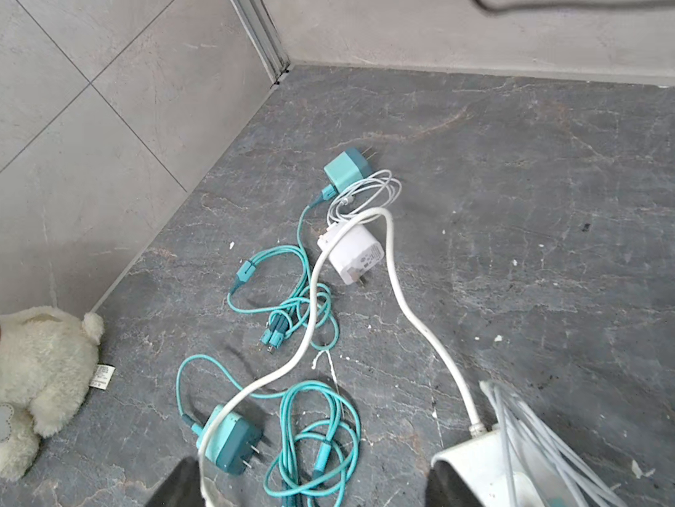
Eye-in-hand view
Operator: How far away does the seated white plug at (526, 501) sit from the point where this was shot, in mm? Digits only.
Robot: 238
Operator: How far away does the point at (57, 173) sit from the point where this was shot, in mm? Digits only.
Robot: 552
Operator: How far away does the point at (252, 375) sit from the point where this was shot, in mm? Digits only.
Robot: 414
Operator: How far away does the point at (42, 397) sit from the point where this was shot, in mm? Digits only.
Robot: 448
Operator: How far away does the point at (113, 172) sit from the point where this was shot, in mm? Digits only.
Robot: 606
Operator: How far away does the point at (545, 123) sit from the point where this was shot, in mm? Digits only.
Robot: 443
